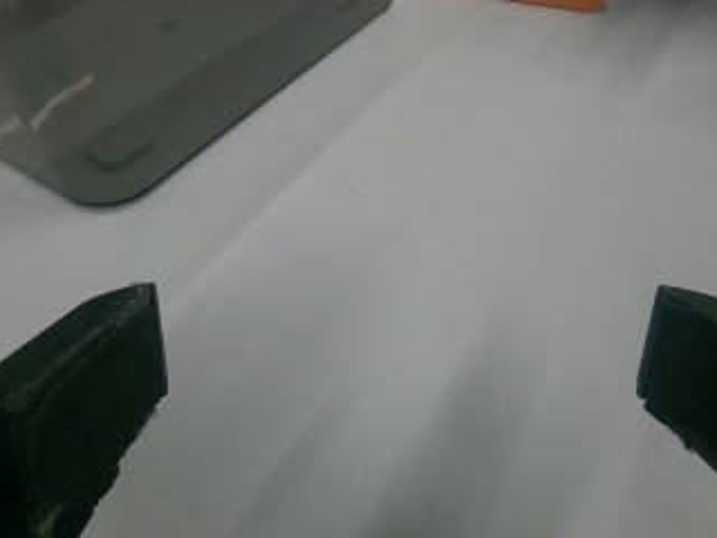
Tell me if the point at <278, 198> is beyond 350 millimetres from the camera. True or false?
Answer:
False.
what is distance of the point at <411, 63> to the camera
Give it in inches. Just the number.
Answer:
10.1
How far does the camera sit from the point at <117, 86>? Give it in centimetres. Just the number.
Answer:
22.7
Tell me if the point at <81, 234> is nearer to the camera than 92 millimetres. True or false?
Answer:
False.
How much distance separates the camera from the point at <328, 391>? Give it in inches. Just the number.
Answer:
5.9
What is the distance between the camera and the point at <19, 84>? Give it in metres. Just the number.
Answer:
0.222
